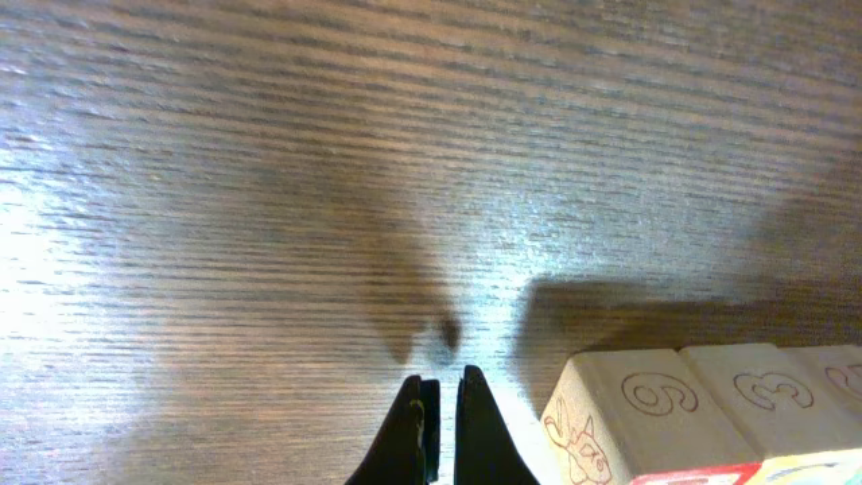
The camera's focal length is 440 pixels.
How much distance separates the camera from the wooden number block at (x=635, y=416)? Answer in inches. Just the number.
3.3
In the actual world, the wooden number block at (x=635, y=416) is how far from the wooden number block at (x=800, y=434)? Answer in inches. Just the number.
1.4
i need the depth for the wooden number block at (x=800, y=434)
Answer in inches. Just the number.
3.4
